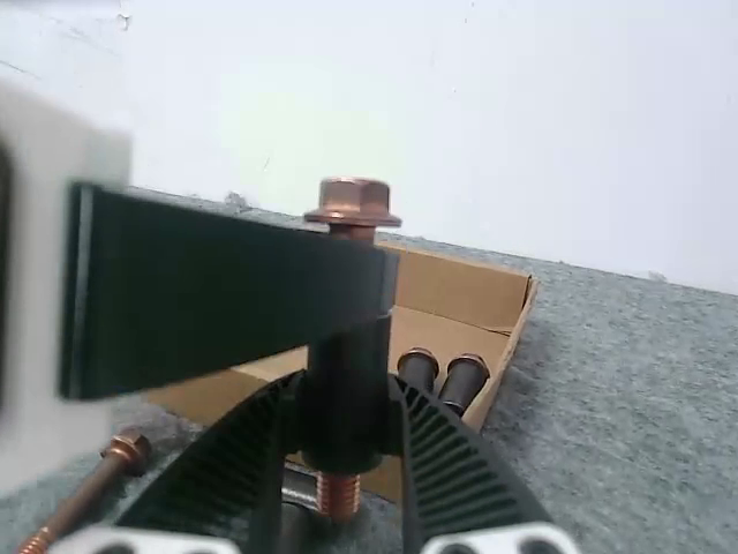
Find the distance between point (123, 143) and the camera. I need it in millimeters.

596 millimeters.

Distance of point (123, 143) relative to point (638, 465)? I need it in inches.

23.5 inches.

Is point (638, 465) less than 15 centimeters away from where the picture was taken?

No.

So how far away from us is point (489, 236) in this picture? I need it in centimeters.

44.1 centimeters.

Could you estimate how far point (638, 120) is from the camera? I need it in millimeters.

367 millimeters.

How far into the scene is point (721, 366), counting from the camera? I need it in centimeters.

28.6 centimeters.

